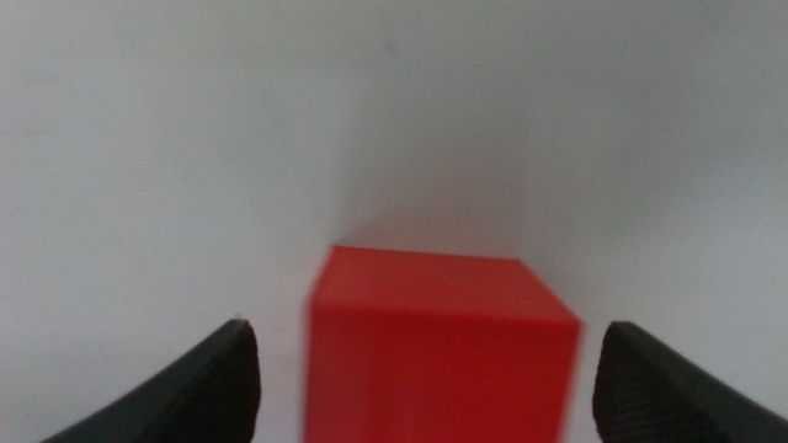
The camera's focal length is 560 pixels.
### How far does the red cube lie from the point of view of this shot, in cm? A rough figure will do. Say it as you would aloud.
twelve centimetres

